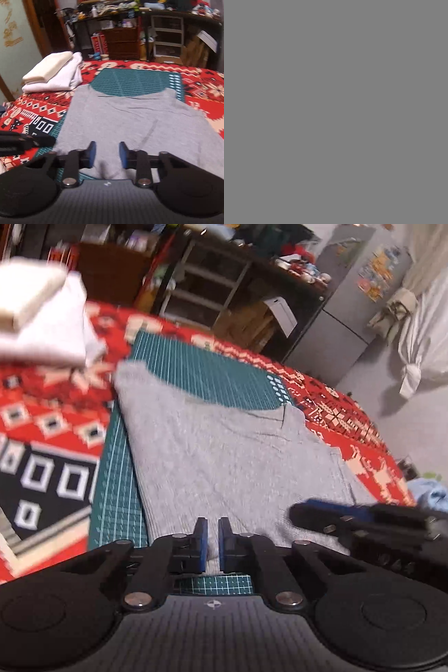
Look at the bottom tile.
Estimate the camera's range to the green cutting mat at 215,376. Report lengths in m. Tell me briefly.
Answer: 0.396 m from the camera.
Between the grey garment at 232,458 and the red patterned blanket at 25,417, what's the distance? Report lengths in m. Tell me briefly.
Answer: Around 0.217 m, point to point.
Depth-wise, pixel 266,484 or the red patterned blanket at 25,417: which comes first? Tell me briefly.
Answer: Should be the red patterned blanket at 25,417.
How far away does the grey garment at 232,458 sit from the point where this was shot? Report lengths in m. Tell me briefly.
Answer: Looks like 0.266 m.
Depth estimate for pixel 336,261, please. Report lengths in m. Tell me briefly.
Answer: 1.322 m or so.
